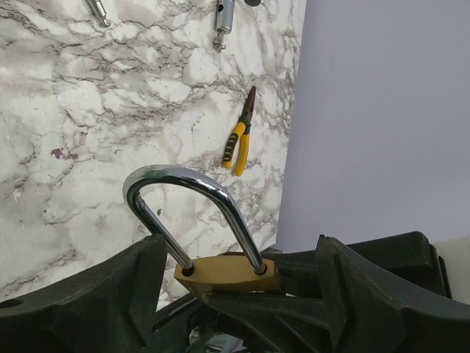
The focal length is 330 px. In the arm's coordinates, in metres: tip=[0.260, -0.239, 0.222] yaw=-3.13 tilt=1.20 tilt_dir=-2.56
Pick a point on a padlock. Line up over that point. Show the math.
Padlock: at (204, 276)
Going straight down, the gripper lands at: (240, 243)
Offset right in the picture ≈ 0.009 m (as if seen from straight overhead; perspective puts the point's pixel left of the landing spot)
Offset up in the picture ≈ -0.030 m
Picture right, in the arm's axes = (cos(yaw), sin(yaw)) = (cos(-3.13), sin(-3.13)) = (-1.000, -0.012)
Picture up, in the arm's axes = (-sin(yaw), cos(yaw)) = (0.012, -1.000)
Move = offset right × picture right + offset up × picture up = 0.009 × (-1.000, -0.012) + (-0.030) × (0.012, -1.000) = (-0.009, 0.030) m
Goal = tip + move = (0.260, -0.239) + (-0.009, 0.030) = (0.251, -0.209) m
Length of the move = √((-0.009)² + 0.030²) = 0.031 m
Lined up before moving (within 0.02 m)? 0.031 ≥ 0.02, so no
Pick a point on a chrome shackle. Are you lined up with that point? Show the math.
Chrome shackle: at (187, 178)
Going straight down, the gripper lands at: (240, 243)
Offset right in the picture ≈ -0.028 m
Offset up in the picture ≈ 0.037 m
Picture right, in the arm's axes = (cos(yaw), sin(yaw)) = (cos(-3.13), sin(-3.13)) = (-1.000, -0.012)
Picture up, in the arm's axes = (-sin(yaw), cos(yaw)) = (0.012, -1.000)
Move = offset right × picture right + offset up × picture up = -0.028 × (-1.000, -0.012) + 0.037 × (0.012, -1.000) = (0.028, -0.037) m
Goal = tip + move = (0.260, -0.239) + (0.028, -0.037) = (0.288, -0.276) m
Length of the move = √(0.028² + (-0.037)²) = 0.046 m
Lined up (within 0.02 m)? 0.046 ≥ 0.02, so no
